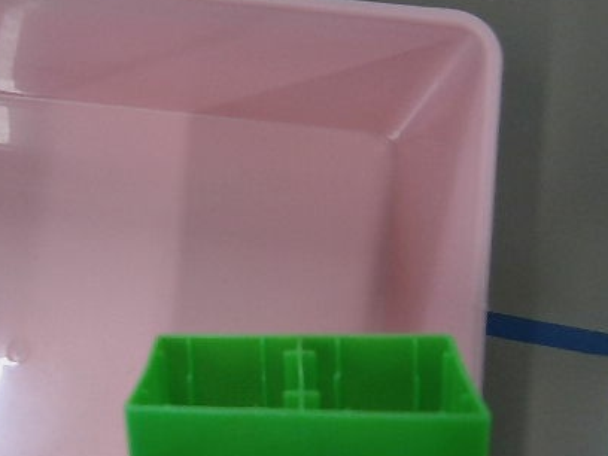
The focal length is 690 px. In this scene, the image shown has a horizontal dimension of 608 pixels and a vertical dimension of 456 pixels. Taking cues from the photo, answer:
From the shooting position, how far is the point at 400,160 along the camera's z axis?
0.993ft

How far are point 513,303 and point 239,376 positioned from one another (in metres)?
0.193

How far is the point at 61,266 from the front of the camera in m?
0.291

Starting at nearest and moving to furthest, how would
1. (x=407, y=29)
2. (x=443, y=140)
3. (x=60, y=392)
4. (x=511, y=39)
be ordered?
(x=407, y=29) < (x=443, y=140) < (x=60, y=392) < (x=511, y=39)

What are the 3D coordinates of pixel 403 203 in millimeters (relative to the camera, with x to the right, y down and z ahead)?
(41, -10, 291)

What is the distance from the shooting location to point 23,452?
11.05 inches

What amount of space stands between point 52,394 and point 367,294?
141 millimetres

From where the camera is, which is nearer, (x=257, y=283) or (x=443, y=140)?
(x=443, y=140)

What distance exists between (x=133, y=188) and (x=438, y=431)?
21.1 centimetres

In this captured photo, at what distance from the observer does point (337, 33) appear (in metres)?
0.223

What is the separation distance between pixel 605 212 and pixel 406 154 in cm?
9.5

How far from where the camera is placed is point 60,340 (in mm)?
287

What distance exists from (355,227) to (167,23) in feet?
0.402

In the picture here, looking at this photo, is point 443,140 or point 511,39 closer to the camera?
point 443,140

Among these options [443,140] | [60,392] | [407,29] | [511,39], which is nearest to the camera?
[407,29]

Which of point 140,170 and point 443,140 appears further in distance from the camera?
point 140,170

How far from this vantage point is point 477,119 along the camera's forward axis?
0.214m

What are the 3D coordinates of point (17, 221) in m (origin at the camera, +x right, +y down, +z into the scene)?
(-0.124, -0.003, 0.292)

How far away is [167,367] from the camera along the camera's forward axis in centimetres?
14.4

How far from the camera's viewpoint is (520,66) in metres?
0.321

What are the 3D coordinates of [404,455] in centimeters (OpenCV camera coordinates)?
(1.7, 3.9, 12.0)

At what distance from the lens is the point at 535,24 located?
0.324m

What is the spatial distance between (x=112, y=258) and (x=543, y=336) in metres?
0.188
